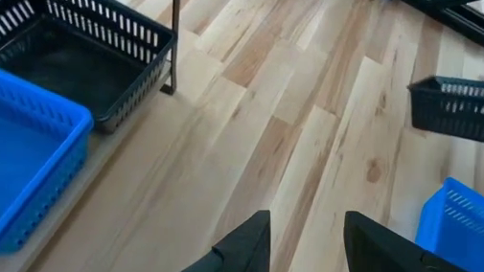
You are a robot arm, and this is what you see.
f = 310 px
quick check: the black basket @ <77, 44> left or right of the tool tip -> Left
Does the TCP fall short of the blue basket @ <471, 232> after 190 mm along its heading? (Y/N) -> Y
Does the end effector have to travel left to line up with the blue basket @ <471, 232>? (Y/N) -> N
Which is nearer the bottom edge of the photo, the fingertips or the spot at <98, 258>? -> The spot at <98, 258>
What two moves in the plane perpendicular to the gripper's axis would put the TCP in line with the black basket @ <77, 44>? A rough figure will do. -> 23 cm left and 7 cm up
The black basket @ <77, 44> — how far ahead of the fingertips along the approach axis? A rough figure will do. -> 25 cm
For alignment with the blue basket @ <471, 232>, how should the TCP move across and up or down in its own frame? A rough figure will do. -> 24 cm right and 16 cm down
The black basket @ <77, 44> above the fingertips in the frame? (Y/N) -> Y
